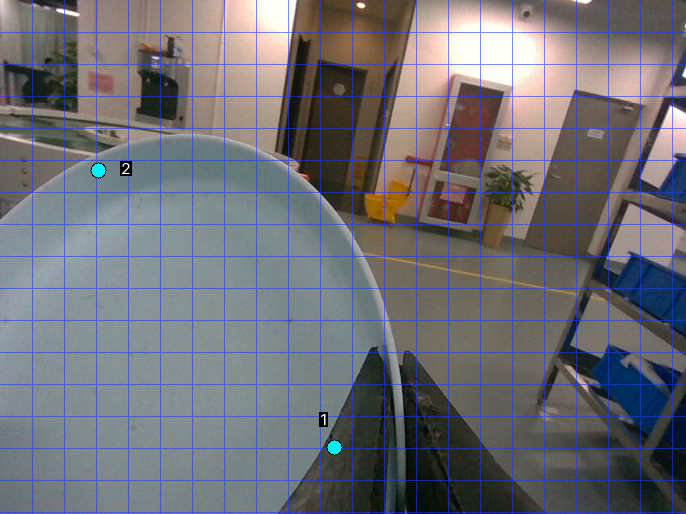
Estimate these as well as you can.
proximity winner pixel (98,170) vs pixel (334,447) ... Pixel (334,447).
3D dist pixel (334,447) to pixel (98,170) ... 12.7 centimeters.
